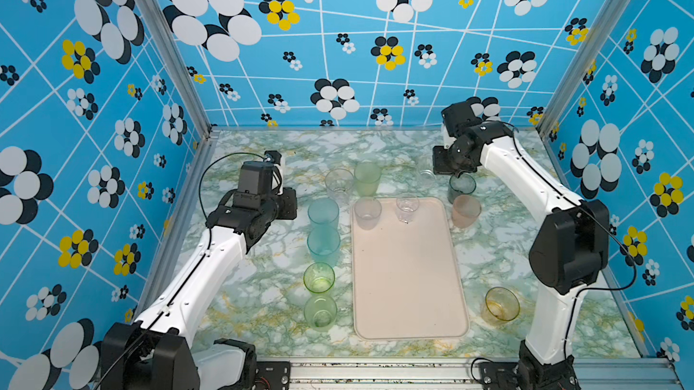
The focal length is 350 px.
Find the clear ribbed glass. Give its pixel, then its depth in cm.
(406, 204), 99.5 cm
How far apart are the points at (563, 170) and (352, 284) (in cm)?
80.1
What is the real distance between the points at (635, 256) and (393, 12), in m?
0.87
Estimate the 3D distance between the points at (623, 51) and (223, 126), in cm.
122.2
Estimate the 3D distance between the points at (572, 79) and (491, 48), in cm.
27.8
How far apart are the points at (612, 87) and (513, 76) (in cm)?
26.1
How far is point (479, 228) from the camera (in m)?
0.98
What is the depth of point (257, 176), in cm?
63.0
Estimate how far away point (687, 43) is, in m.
0.73
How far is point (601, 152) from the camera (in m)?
0.99
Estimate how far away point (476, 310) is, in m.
0.85
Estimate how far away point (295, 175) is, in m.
1.10
